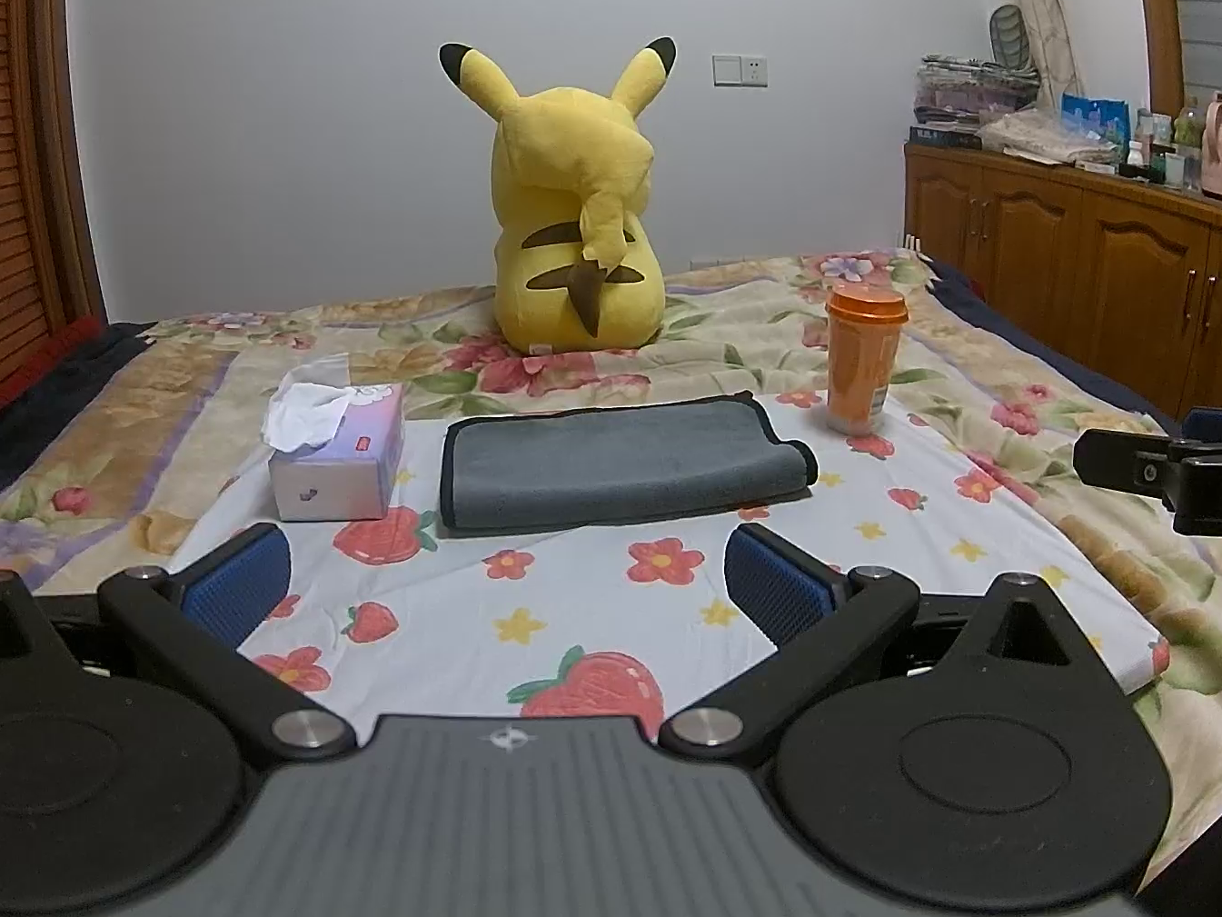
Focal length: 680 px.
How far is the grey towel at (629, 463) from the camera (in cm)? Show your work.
Physical size ≈ 29.8 cm
Edge pixels: (440, 482), (807, 447)
Apparent size = sqrt((807 - 440)^2 + (482 - 447)^2) = 369 px
Distance = focal length * physical size / apparent size = 680 * 29.8 / 369 = 54.9 cm
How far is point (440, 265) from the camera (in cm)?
186.7
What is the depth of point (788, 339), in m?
0.889
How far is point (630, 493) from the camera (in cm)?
49.5
